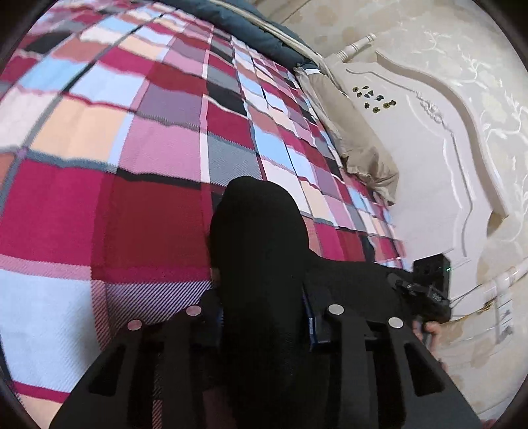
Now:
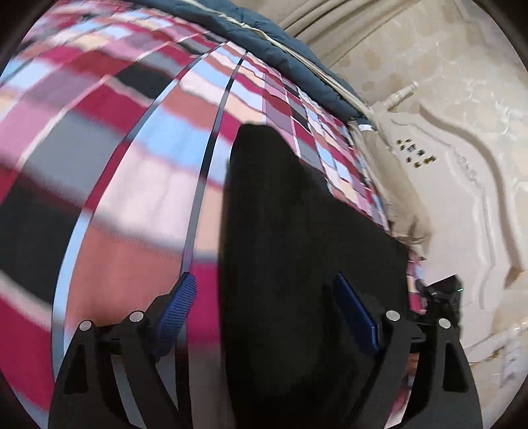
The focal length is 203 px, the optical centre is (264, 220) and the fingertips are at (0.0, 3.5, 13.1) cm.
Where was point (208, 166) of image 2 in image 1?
[71, 86]
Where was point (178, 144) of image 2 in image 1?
[52, 77]
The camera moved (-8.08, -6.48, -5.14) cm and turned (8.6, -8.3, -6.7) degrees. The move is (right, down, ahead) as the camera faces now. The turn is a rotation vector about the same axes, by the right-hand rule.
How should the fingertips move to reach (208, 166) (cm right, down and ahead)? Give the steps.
In image 1: (71, 86)
Lens distortion: too large to triangulate
Estimated depth ~ 16.5 cm
Right of the camera ~ -4.8 cm
Down from the camera ~ -4.6 cm
Offset = (right, down, depth) - fingertips = (-4.8, -4.6, 16.5) - (0.0, 3.5, 13.1) = (-4.8, -8.1, 3.4) cm
Between the fingers? no
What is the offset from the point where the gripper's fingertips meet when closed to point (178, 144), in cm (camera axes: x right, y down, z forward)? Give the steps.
In image 1: (52, 77)
Lens distortion: too large to triangulate
Estimated depth ~ 15.1 cm
Right of the camera ~ -7.2 cm
Down from the camera ~ -6.4 cm
Offset = (right, down, depth) - fingertips = (-7.2, -6.4, 15.1) - (0.0, 3.5, 13.1) = (-7.2, -9.9, 2.0) cm
Between the fingers? no
